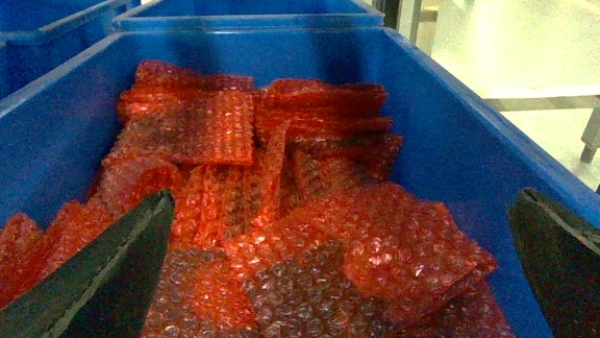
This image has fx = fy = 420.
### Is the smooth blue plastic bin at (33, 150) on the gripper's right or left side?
left

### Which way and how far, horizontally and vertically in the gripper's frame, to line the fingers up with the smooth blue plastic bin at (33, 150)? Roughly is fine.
left: 21cm / down: 11cm

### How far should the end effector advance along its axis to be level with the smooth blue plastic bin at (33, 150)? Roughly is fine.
approx. 17cm

